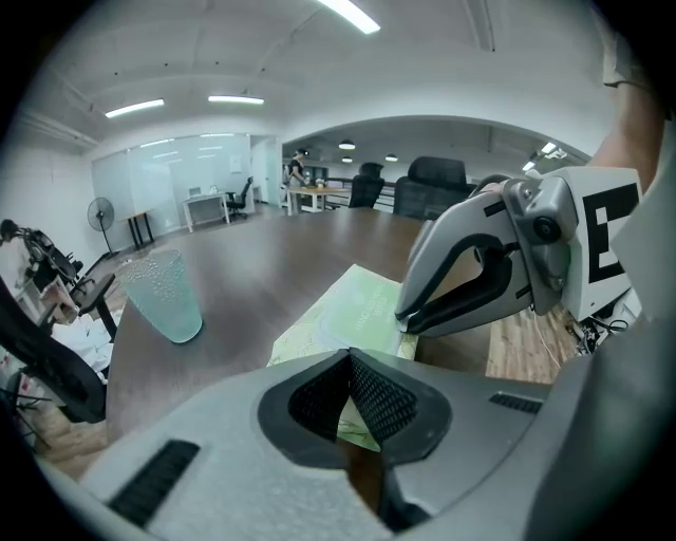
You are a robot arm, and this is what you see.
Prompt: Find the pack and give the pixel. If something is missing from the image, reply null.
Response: (348, 312)

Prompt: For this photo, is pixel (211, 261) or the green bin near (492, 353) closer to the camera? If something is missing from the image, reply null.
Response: null

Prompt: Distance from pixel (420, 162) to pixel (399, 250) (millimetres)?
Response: The distance is about 788 millimetres.

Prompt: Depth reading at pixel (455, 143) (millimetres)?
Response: Depth: 2675 millimetres.

